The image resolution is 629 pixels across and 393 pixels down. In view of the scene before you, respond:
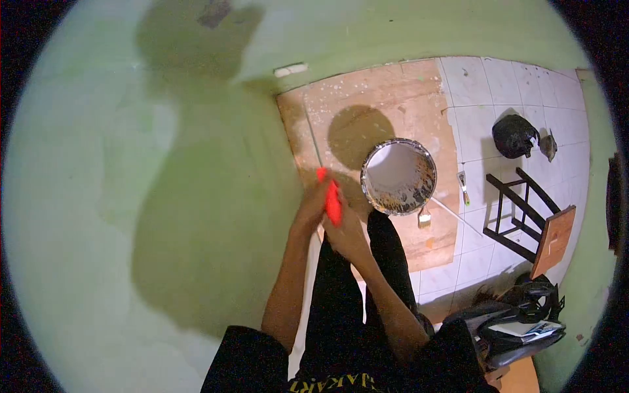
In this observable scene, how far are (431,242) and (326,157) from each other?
31.57 inches

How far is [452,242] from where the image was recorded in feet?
3.37

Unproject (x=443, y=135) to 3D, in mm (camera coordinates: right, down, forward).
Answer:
(660, -347, 829)

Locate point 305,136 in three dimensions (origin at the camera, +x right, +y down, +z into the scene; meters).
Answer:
(-0.044, -0.344, 1.003)

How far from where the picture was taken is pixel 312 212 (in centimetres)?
38.3

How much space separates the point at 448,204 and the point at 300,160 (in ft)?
2.83

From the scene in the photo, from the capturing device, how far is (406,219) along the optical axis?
103.7 cm

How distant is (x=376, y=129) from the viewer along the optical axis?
0.90 metres

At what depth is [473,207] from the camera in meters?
0.92

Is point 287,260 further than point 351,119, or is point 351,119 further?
point 351,119

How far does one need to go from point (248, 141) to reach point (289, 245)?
0.46 metres

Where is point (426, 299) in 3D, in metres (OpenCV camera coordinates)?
(0.831, 0.709, 1.203)

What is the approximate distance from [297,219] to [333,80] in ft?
2.63

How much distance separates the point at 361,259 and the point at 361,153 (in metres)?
0.75

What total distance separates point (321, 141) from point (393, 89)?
45.4 centimetres

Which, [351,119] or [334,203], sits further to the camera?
[351,119]

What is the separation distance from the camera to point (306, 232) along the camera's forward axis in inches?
14.85

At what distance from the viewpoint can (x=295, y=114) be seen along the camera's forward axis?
3.133 ft

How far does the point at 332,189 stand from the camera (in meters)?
0.40

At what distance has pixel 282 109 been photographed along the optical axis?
0.95 metres
